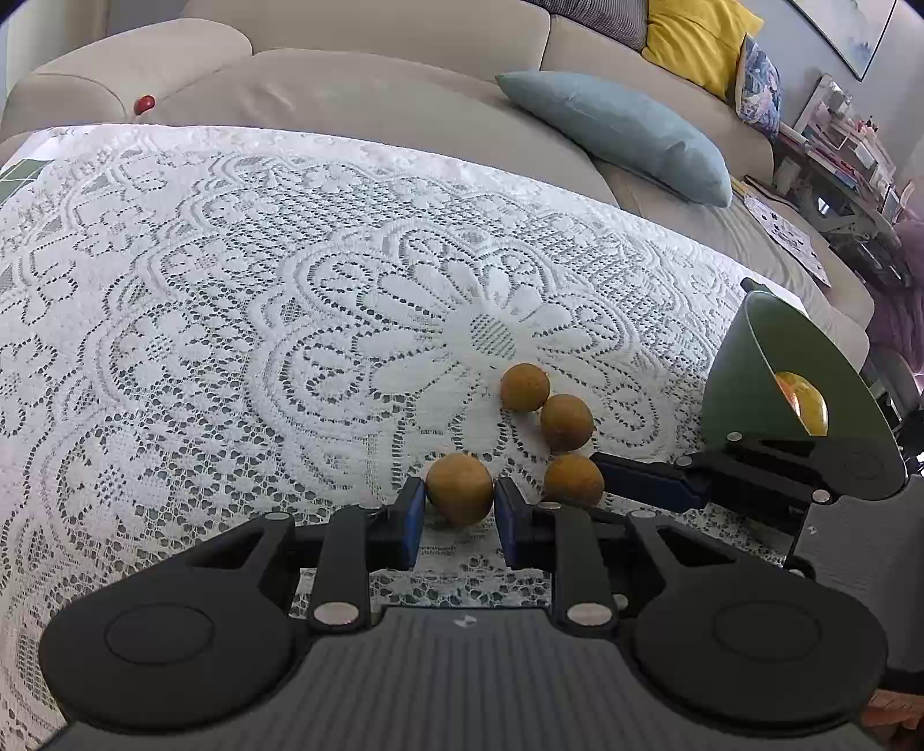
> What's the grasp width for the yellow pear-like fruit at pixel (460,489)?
approx. 2.6 cm
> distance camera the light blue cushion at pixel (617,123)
approx. 58.5 cm
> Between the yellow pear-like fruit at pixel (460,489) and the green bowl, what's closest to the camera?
the yellow pear-like fruit
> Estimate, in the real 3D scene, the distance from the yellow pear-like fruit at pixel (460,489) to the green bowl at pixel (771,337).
approx. 27.4 cm
